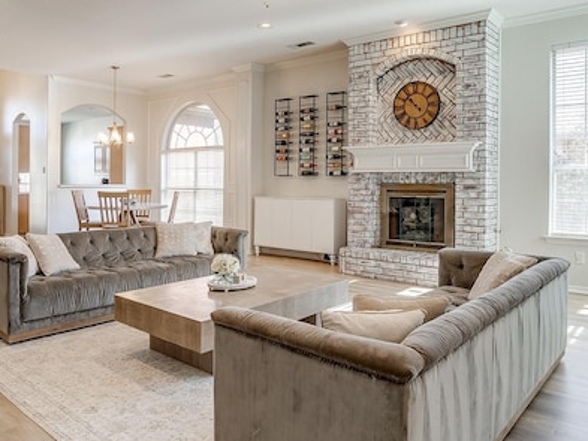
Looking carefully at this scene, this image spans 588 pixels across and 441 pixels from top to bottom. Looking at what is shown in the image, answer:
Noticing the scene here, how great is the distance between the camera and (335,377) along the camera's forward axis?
159 cm

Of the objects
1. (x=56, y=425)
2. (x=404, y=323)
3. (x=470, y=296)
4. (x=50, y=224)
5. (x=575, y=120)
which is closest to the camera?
(x=404, y=323)

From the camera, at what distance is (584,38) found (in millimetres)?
5182

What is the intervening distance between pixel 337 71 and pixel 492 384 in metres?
5.81

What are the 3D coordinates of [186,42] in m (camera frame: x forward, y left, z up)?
(6.37, 1.46, 2.41)

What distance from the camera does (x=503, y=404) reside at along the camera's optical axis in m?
2.25

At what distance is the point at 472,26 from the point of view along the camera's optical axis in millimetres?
5411

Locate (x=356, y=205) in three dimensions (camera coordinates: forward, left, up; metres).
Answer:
(6.49, -0.82, 0.21)

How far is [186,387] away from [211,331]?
1.35 ft

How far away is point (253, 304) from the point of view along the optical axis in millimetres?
3032

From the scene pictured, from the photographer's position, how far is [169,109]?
31.1 feet

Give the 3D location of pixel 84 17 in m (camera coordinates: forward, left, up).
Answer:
(5.28, 2.38, 2.32)

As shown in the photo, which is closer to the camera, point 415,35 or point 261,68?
point 415,35

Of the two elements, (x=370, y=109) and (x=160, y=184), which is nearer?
(x=370, y=109)

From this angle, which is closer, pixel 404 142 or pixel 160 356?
pixel 160 356

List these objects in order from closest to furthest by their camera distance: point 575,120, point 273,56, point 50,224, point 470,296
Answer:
point 470,296, point 575,120, point 273,56, point 50,224

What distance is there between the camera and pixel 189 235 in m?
4.91

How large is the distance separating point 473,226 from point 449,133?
1123 millimetres

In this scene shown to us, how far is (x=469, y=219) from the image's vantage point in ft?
18.5

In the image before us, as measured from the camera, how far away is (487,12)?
5.23 metres

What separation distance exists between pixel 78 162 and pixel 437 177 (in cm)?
812

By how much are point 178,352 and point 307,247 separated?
160 inches

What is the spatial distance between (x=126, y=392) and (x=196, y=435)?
2.12 feet
